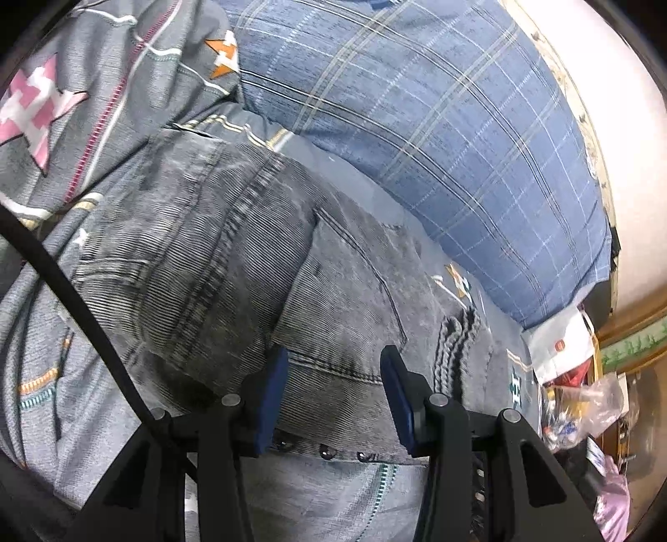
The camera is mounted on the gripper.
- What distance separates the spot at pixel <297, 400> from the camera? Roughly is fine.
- ~5in
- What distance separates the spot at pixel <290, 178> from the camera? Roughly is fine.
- ~7in
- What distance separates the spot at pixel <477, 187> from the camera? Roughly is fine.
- ~14in
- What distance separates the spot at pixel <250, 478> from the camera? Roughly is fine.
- ~4in
